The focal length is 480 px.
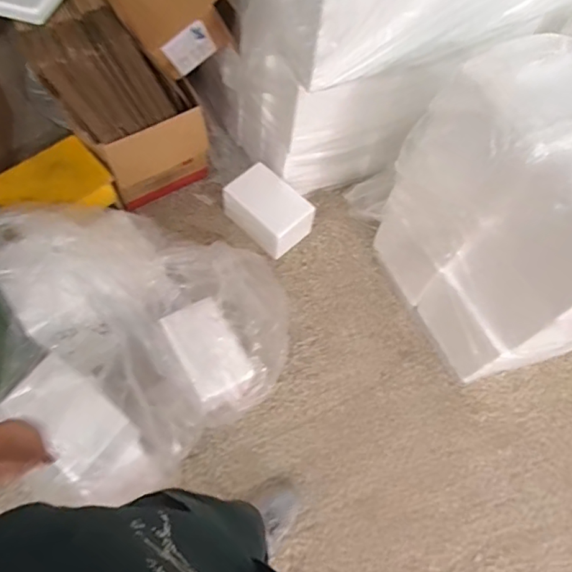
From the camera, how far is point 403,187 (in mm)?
1261

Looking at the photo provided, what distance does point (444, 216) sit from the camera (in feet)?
3.880

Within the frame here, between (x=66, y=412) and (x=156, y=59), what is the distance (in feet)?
3.015

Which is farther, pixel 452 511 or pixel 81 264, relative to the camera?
pixel 452 511

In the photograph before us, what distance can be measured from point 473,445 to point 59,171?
1.353m

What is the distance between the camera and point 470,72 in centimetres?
98.1

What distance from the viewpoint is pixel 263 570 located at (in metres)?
0.434

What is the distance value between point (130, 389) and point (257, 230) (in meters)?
0.677

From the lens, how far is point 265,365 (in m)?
1.176

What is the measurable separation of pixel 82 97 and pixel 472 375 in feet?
4.069

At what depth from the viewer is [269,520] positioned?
1.121 metres

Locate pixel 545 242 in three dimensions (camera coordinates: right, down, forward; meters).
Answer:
(0.570, -0.097, 1.132)

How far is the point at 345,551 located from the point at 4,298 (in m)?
0.990

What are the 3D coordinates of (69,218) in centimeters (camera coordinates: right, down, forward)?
(-56.5, -17.6, 120.9)

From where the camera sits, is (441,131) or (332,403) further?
(332,403)

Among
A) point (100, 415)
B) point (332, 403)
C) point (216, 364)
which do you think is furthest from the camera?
point (332, 403)

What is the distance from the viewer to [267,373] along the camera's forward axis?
1.178 m

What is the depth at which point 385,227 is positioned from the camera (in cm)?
144.9

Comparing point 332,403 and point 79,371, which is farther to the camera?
point 332,403

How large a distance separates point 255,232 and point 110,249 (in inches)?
20.49

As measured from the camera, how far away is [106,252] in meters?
1.109

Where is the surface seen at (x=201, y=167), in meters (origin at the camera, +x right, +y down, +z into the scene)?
(-0.288, -0.398, 1.603)

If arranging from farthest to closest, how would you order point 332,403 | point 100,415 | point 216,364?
point 332,403, point 216,364, point 100,415
